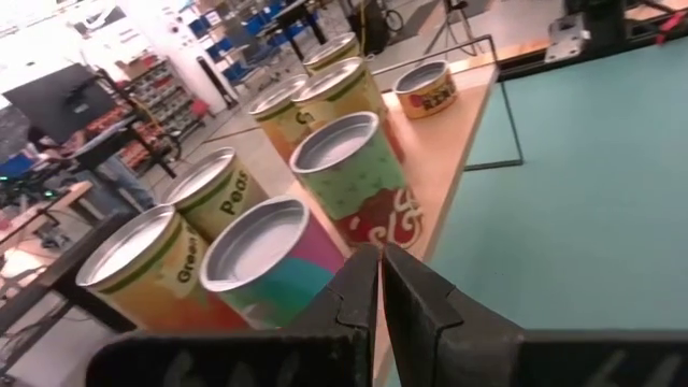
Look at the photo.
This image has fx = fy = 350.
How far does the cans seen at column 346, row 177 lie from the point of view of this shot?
8.0 in
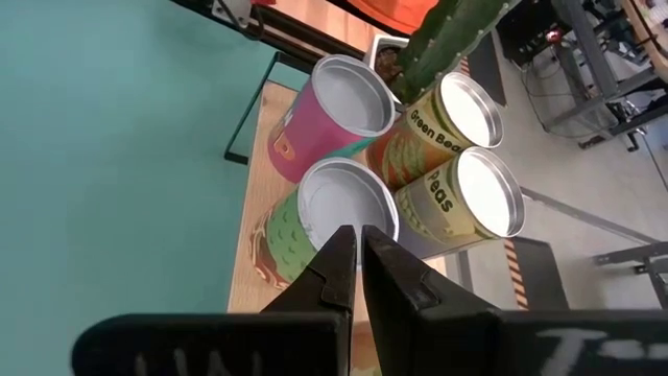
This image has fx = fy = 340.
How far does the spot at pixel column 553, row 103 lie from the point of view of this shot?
124.3 in
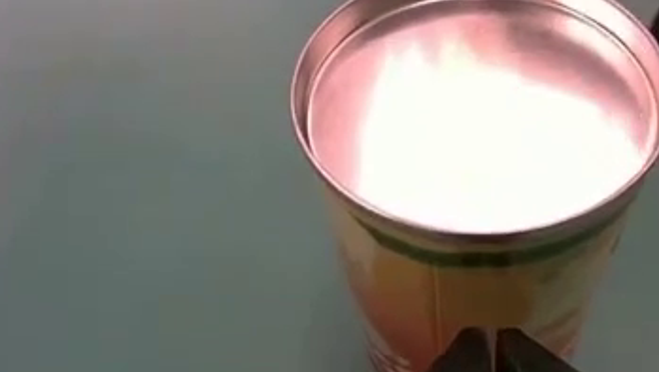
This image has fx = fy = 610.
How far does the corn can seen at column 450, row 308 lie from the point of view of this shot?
4.3 in
